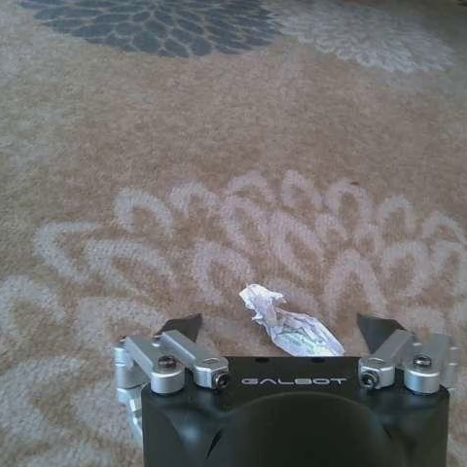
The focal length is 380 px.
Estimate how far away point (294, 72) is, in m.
0.47
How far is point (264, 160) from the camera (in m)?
0.34
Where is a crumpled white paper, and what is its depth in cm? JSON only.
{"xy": [289, 326], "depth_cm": 21.7}
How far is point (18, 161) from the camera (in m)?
0.28
